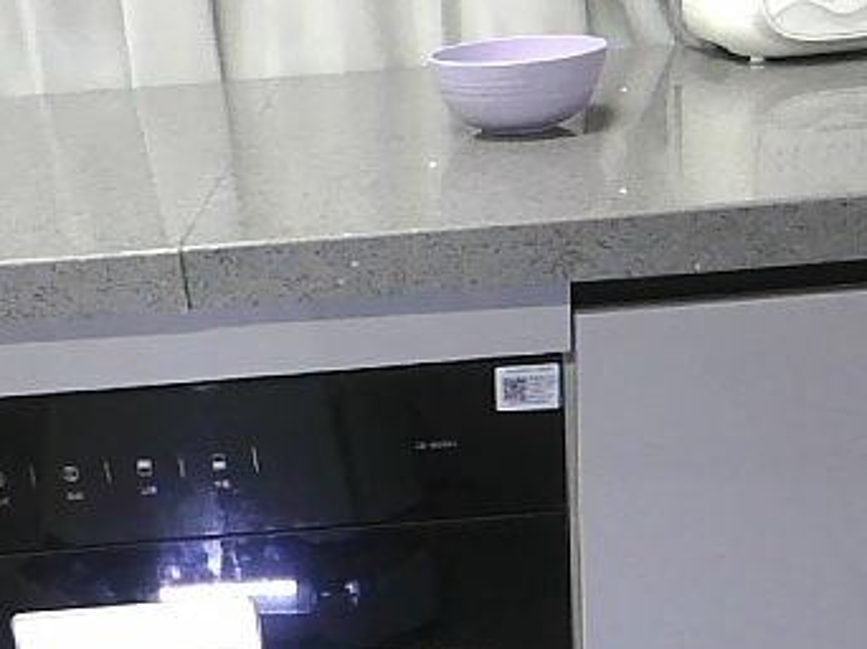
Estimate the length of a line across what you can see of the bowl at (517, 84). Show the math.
Real size ≈ 11.2 cm
Edge pixels: (439, 84), (594, 84)
Size in the image = 594 - 439 = 155 px
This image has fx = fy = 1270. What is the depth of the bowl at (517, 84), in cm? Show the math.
Depth = focal length · real size / size in the image = 1270 · 11.2 / 155 = 91.8 cm
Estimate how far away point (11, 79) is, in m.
1.34
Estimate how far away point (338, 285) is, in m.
0.75
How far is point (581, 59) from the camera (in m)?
0.91
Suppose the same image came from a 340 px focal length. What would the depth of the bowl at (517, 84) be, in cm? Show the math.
Depth = focal length · real size / size in the image = 340 · 11.2 / 155 = 24.6 cm
